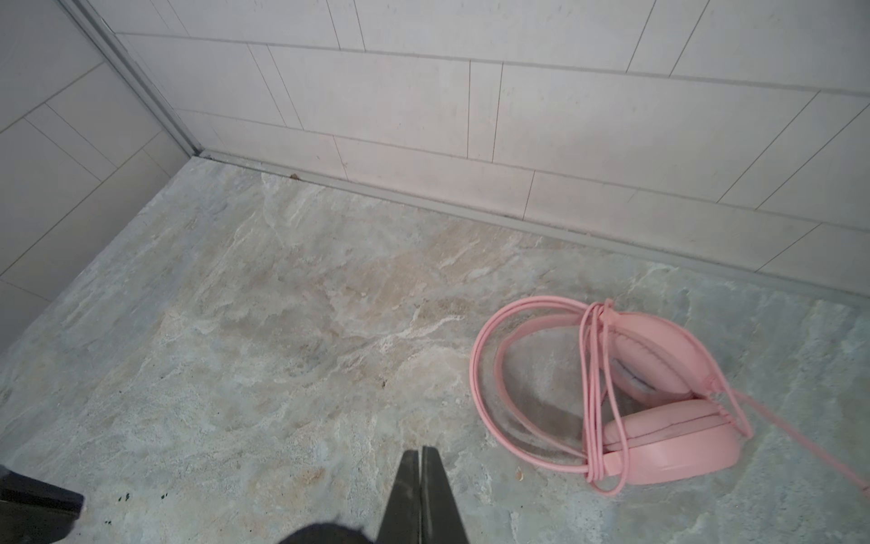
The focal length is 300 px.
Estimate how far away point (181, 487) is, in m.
0.357
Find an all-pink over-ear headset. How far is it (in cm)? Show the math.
Pixel: (678, 440)
Endpoints: (646, 483), (703, 346)
Apparent size = √((703 − 646)² + (483 − 346)²) = 148 px
Real size ≈ 11.9 cm
Depth = focal length × real size / apparent size = 300 × 11.9 / 148 = 24.1 cm
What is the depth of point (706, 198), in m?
0.367
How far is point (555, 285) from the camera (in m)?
0.418
